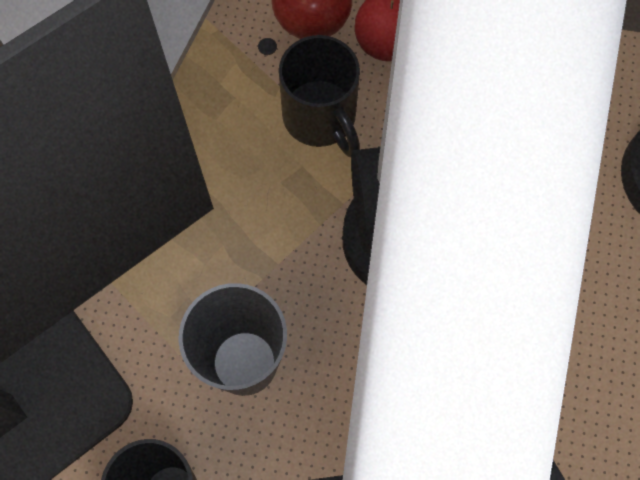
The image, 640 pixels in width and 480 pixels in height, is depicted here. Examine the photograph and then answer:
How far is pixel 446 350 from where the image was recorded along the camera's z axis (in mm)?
233

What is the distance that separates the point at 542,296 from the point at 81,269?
0.464m

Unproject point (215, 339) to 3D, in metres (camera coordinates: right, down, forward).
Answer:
(-0.091, 0.086, 0.733)

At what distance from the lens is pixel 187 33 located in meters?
0.849

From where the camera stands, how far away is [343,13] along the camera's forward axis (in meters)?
0.815

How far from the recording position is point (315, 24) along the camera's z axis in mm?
808

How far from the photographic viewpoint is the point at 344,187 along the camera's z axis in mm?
808

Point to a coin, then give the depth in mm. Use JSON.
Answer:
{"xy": [267, 46], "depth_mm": 855}

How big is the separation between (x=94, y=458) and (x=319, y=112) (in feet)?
1.179

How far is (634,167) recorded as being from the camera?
2.558 ft

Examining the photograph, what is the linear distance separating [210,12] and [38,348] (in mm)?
378

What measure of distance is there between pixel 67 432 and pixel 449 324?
569 mm

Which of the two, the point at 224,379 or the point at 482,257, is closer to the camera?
the point at 482,257

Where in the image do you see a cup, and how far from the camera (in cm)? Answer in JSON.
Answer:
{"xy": [233, 338], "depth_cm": 75.6}

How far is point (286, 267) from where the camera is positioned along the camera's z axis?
0.782 metres

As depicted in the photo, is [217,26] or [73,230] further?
[217,26]

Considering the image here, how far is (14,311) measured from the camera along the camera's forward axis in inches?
24.06

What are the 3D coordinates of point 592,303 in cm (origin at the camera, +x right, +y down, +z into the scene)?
(24.9, 5.8, 77.2)

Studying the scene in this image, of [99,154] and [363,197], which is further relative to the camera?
[363,197]
